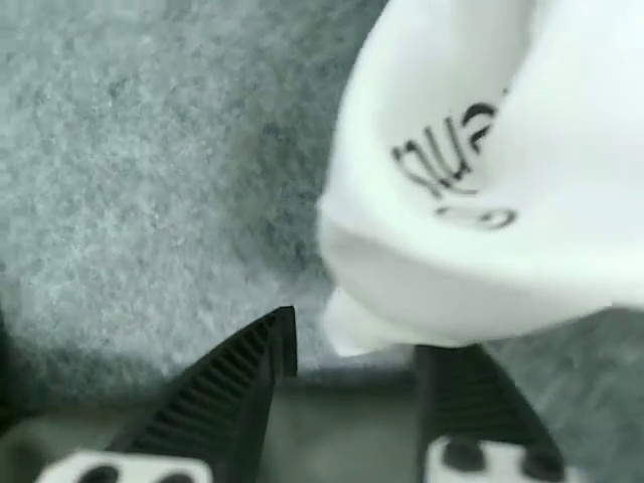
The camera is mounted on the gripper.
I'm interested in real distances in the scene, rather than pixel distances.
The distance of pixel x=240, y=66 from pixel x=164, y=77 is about 0.024 m.
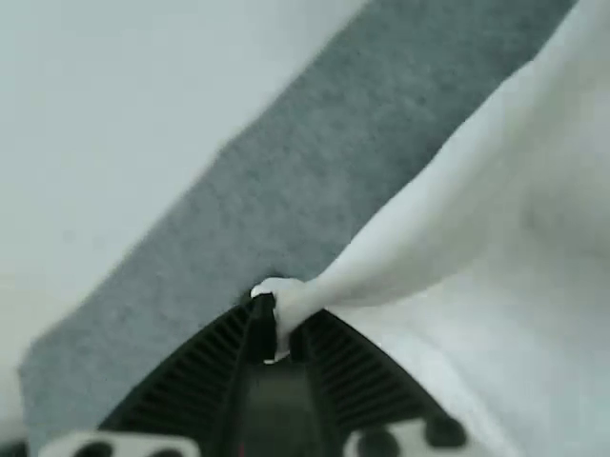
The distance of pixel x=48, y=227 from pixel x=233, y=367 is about 0.356 m.
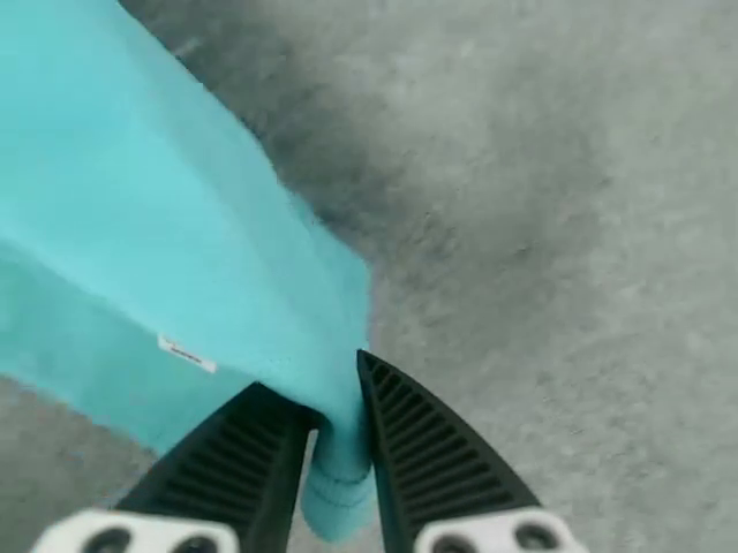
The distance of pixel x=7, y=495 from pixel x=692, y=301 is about 0.377 m.
